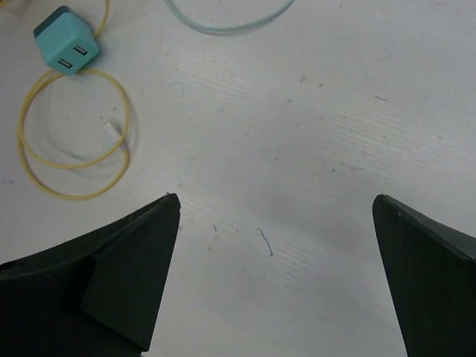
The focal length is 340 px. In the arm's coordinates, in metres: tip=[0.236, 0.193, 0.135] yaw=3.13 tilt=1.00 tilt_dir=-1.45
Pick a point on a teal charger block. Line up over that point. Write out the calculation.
Teal charger block: at (66, 40)
Going straight down, the gripper lands at: (308, 201)
Gap right in the picture: about -0.197 m
Gap up in the picture: about 0.134 m
Picture right, in the arm's axes = (cos(yaw), sin(yaw)) = (cos(3.13), sin(3.13)) = (-1.000, 0.012)
Picture up, in the arm's axes = (-sin(yaw), cos(yaw)) = (-0.012, -1.000)
Move = gap right * picture right + gap up * picture up = -0.197 * (-1.000, 0.012) + 0.134 * (-0.012, -1.000) = (0.195, -0.136) m
Target = tip + move = (0.236, 0.193) + (0.195, -0.136) = (0.431, 0.057) m
Length of the move = sqrt(0.195^2 + (-0.136)^2) = 0.238 m
Lined up before moving (within 0.02 m)? 0.238 >= 0.02, so no
